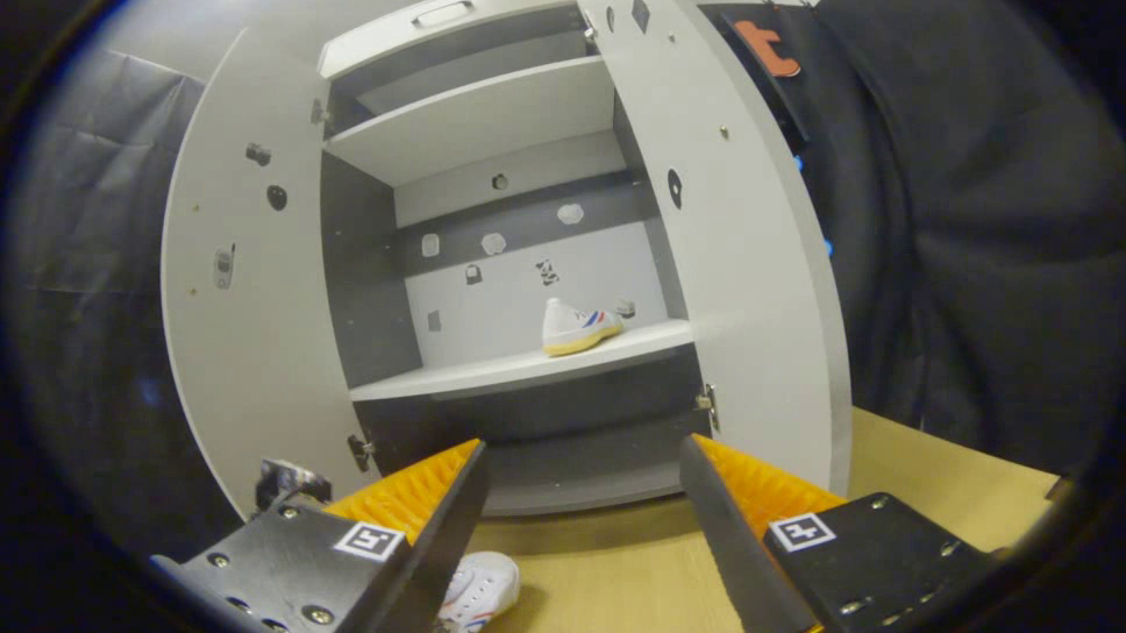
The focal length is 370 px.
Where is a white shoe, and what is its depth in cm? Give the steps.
Location: (574, 329)
Edges: (544, 325), (607, 336)
Apparent size = sqrt((607 - 544)^2 + (336 - 325)^2) = 64 px
Actual size: about 8.1 cm
Distance = focal length * actual size / apparent size = 370 * 8.1 / 64 = 46.8 cm
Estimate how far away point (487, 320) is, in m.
0.72
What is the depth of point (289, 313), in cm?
35.8
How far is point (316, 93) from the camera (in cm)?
43.4
